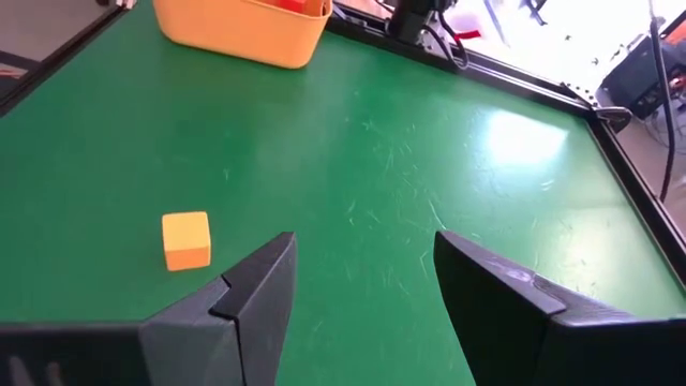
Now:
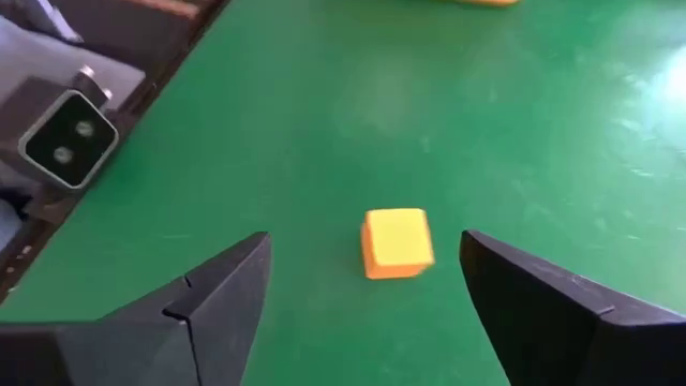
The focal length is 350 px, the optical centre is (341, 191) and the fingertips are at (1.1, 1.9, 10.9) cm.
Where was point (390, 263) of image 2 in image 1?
[179, 249]
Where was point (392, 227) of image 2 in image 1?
[183, 225]
